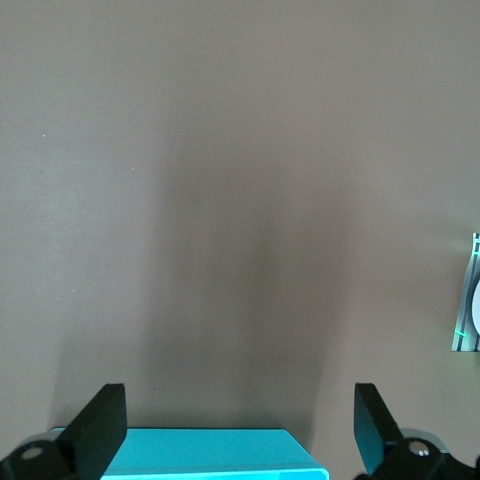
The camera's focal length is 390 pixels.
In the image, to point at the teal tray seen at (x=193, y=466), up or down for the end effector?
Down
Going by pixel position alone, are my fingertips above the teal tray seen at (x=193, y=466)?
Yes
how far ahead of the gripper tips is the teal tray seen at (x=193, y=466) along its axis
Approximately 9.2 inches
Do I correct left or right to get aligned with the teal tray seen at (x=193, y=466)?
Left
